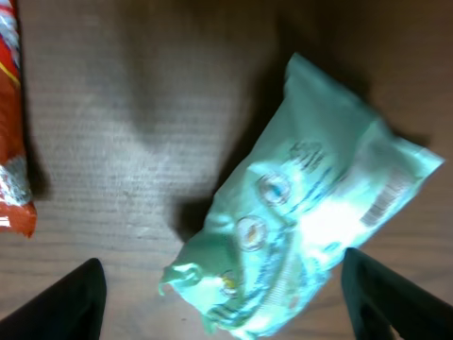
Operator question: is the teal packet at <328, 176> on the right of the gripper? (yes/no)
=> yes
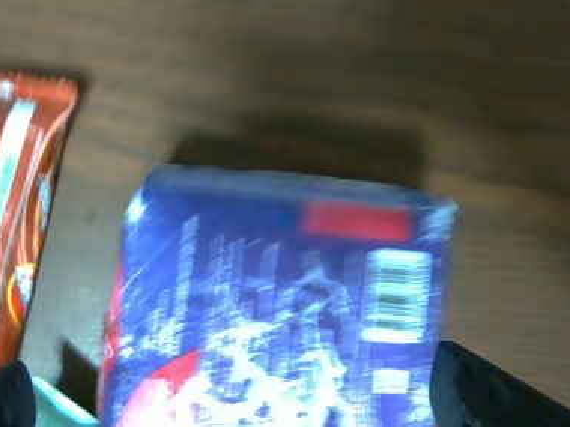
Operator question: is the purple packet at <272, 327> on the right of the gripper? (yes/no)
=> yes
